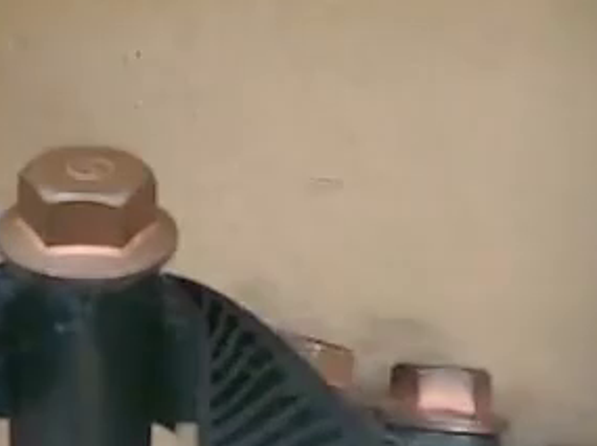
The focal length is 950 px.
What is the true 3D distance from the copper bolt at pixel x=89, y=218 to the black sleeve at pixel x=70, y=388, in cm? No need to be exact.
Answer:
2 cm
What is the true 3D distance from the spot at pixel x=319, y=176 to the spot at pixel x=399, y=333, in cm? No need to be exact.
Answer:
4 cm
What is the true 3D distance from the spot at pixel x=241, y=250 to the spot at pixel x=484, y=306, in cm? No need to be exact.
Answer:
6 cm
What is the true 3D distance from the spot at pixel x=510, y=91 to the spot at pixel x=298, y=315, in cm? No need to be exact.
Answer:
7 cm
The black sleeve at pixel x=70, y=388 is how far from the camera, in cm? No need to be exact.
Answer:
11 cm
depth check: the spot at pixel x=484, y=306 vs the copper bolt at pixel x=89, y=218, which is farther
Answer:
The spot at pixel x=484, y=306
